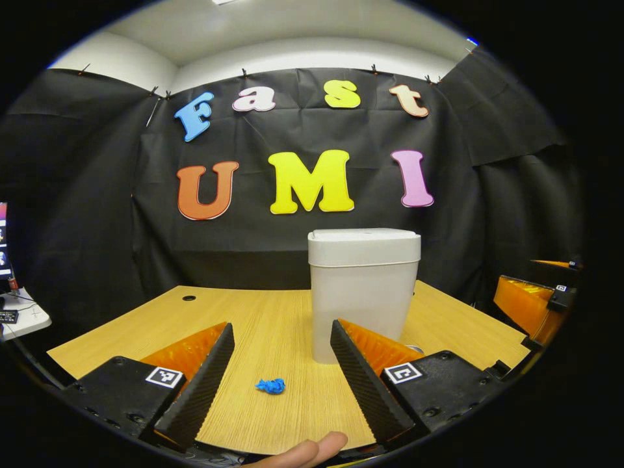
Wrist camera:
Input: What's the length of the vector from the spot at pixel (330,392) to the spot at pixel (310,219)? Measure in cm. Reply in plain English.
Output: Roughly 66.2 cm.
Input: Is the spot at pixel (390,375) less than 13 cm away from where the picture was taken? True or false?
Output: true
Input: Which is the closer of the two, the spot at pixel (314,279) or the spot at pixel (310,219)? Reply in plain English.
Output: Going with the spot at pixel (314,279).
